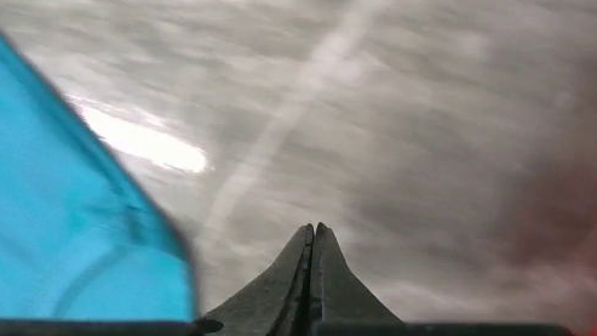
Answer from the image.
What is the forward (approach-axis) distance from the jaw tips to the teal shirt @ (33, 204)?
Around 1 inch to go.
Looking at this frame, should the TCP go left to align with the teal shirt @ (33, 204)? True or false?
true
